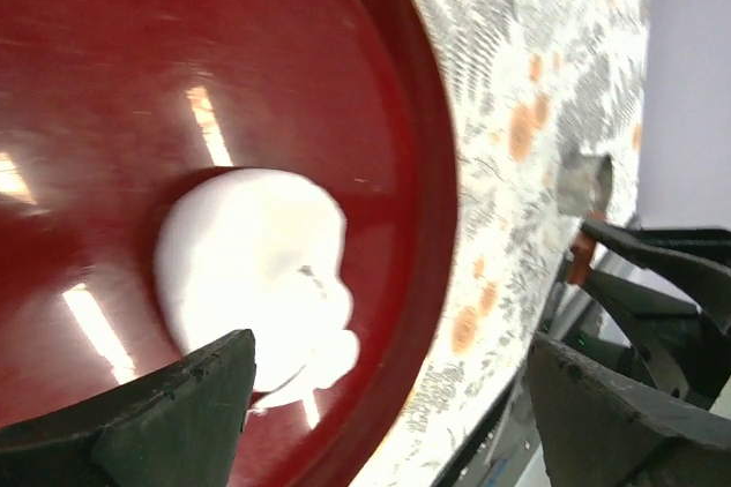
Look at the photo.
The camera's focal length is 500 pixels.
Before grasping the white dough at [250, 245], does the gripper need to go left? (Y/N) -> Y
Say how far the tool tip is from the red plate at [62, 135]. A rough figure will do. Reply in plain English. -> 12cm from the fingertips.
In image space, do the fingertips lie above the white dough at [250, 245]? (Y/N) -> N.
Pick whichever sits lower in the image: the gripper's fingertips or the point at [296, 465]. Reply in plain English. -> In the image, the point at [296, 465] appears lower than the gripper's fingertips.
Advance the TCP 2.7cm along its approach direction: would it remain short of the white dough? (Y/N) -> Y
